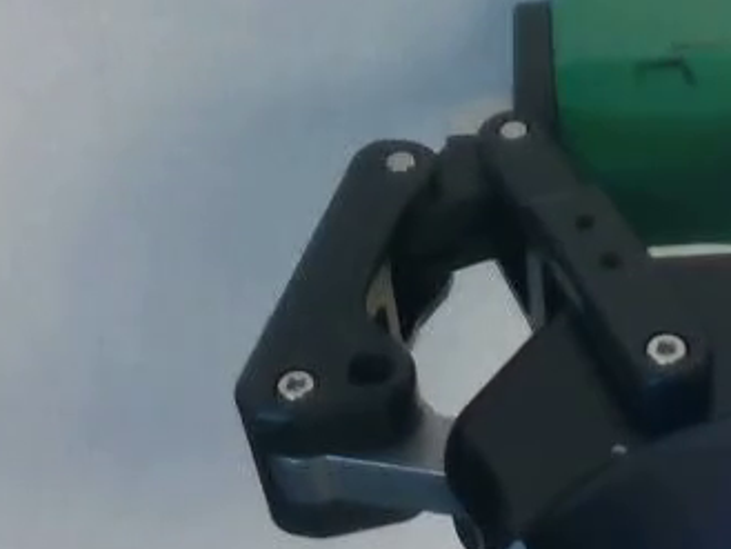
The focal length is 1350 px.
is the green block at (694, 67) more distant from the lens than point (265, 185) No.
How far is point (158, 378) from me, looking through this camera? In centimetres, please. About 35.9 centimetres.
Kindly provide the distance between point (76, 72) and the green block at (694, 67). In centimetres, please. About 14.1 centimetres.
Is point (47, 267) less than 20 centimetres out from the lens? No.
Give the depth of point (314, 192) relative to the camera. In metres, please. About 0.306 metres.
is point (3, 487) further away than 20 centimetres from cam Yes.
